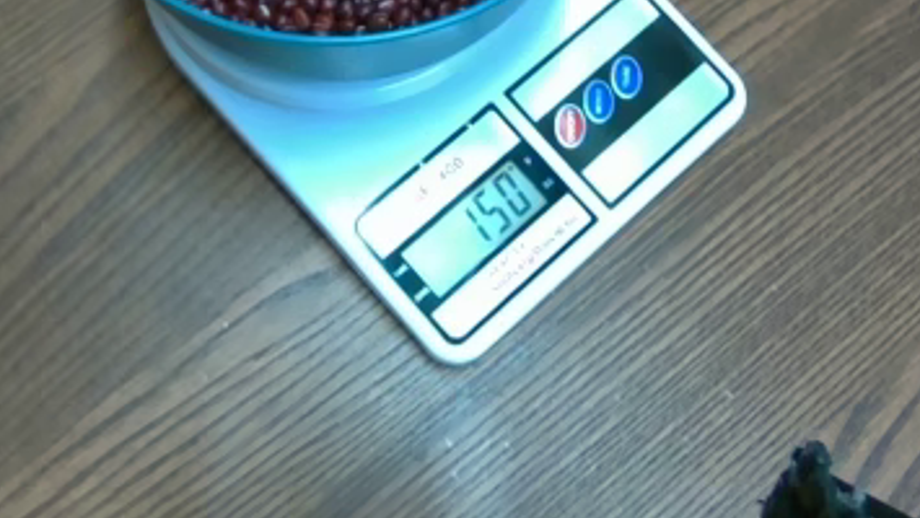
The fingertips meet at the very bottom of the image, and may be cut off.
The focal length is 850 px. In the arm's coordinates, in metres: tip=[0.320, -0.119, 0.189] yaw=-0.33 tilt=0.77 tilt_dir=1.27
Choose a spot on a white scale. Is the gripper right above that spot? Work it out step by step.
White scale: pixel (472, 167)
Going straight down, the gripper lands at: (384, 494)
Gap right in the image ≈ 0.030 m
Gap up in the image ≈ 0.109 m
Image right, in the arm's axes = (cos(yaw), sin(yaw)) = (cos(-0.33), sin(-0.33)) = (0.946, -0.324)
Image up, in the arm's axes = (-sin(yaw), cos(yaw)) = (0.324, 0.946)
Move = gap right · image right + gap up · image up = 0.030 · (0.946, -0.324) + 0.109 · (0.324, 0.946) = (0.064, 0.093) m
Target = tip + move = (0.320, -0.119) + (0.064, 0.093) = (0.384, -0.026) m
Distance to move = √(0.064² + 0.093²) = 0.113 m
Lined up (within 0.02 m)? 0.113 ≥ 0.02, so no
